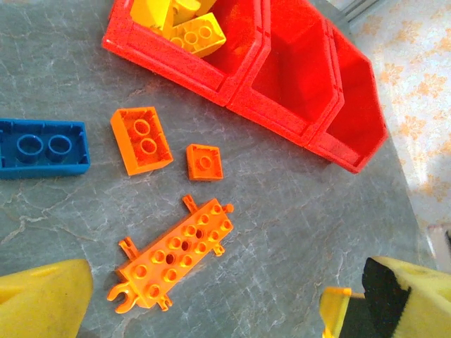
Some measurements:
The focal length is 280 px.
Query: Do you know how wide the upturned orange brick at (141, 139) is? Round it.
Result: About 0.04 meters
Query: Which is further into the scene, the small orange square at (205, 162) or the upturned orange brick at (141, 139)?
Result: The small orange square
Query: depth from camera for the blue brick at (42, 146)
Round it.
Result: About 0.17 meters
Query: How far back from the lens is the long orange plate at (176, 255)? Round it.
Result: About 0.20 meters
